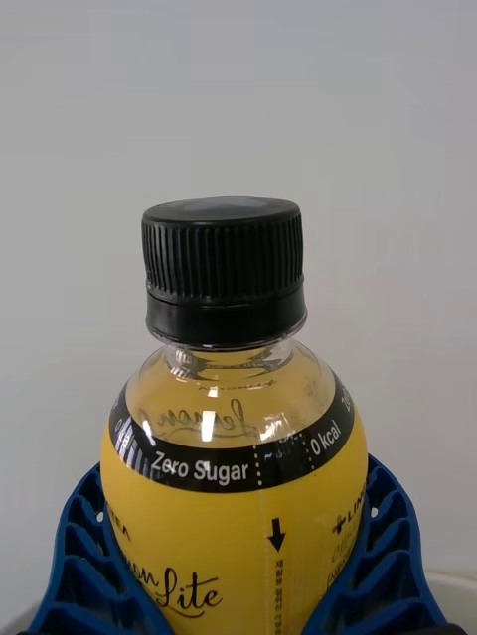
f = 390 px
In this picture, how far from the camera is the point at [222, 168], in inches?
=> Depth: 9.4 in.
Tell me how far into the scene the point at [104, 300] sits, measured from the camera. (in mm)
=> Somewhere near 271 mm.
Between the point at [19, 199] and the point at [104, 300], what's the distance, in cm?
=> Roughly 9.5 cm in a straight line.
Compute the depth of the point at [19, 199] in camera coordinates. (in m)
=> Approximately 0.273 m.
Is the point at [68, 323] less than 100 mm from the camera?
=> no
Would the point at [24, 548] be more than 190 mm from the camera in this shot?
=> yes
